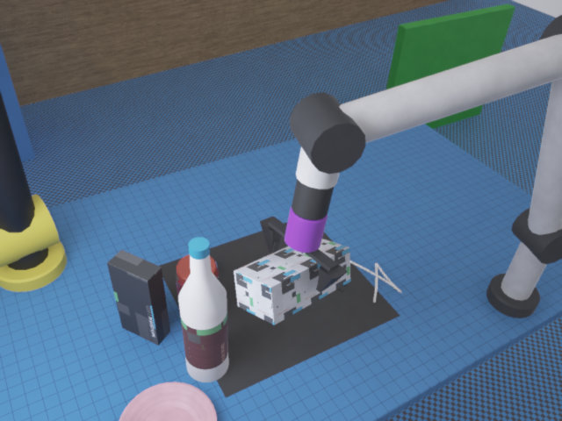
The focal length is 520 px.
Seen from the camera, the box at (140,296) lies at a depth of 0.903 m.
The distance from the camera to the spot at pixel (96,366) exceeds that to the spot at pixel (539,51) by 0.251 m.
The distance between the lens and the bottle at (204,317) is 0.807 m.
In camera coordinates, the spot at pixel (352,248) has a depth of 1.203 m.
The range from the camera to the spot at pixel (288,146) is 1.523 m.
